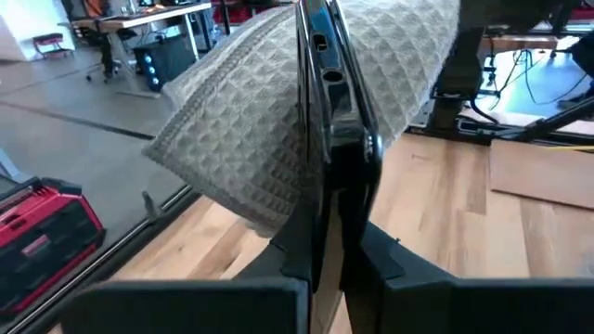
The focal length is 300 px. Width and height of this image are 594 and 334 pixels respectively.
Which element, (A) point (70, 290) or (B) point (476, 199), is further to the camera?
(B) point (476, 199)

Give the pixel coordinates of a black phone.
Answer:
(327, 139)

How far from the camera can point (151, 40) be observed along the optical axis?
3.765 metres

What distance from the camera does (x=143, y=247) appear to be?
1.526 ft

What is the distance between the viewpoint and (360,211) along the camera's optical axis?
73 millimetres

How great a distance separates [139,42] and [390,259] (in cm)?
446.4

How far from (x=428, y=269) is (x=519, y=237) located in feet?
1.501

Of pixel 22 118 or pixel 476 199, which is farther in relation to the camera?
pixel 22 118

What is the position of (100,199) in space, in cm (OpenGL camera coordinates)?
(-141.9, -21.2, -212.9)

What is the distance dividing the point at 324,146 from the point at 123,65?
14.715 ft

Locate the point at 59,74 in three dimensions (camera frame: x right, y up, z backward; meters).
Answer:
(-3.849, 1.521, -4.778)

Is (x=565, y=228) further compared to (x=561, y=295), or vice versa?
(x=565, y=228)

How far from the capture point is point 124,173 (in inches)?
93.66

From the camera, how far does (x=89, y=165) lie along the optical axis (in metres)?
2.528

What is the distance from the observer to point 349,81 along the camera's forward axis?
7.7cm

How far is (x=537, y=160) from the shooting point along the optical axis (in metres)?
0.543

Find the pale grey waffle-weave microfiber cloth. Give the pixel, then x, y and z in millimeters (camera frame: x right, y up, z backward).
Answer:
(240, 130), at (-22, 15, -115)

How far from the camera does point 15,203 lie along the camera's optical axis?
1467 millimetres

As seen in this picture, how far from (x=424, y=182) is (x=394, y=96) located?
45.7 cm
